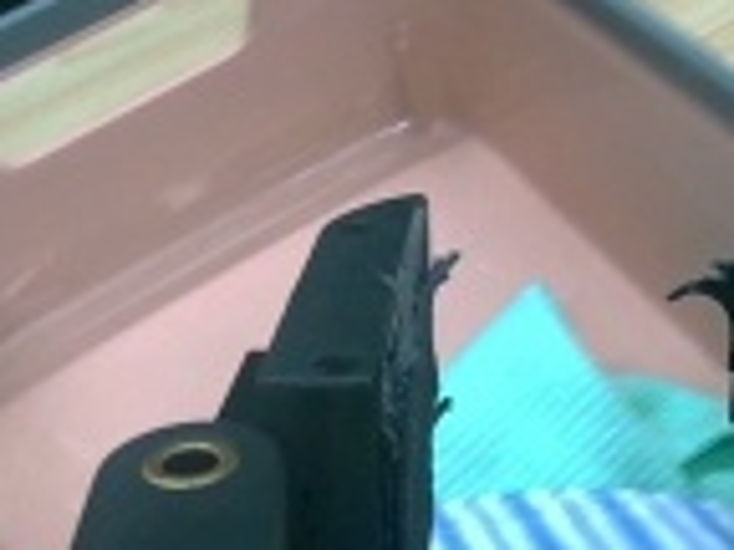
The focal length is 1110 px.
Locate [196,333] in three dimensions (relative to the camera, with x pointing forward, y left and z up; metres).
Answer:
(0.321, 0.047, -0.017)

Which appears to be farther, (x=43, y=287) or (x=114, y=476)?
(x=43, y=287)

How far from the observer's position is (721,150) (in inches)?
8.64

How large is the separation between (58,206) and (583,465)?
0.169 meters

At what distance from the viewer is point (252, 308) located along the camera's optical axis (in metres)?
0.320

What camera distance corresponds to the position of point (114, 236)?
33.2 centimetres

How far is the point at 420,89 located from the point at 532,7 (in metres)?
0.081

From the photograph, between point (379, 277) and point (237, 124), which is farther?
point (237, 124)

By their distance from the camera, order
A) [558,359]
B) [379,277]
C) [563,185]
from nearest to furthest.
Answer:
[379,277] → [558,359] → [563,185]

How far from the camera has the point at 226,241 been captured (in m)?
0.338

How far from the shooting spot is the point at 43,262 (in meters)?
0.327

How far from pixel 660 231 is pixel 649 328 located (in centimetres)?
3.1

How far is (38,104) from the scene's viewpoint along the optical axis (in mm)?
315

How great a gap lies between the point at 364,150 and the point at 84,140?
8.3 centimetres

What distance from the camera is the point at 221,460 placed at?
7.5 centimetres

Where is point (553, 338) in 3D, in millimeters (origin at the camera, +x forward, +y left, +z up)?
(244, -42, -14)

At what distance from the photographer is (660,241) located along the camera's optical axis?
0.870 ft

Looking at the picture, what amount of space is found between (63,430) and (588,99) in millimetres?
166

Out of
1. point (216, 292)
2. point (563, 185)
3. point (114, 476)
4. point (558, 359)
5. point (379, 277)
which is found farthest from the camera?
point (216, 292)

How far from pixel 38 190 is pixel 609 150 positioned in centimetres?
15.6

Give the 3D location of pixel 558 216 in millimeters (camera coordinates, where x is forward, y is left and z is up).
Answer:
(314, -55, 17)

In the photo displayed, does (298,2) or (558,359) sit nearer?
(558,359)

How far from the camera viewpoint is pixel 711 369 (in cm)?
26.7
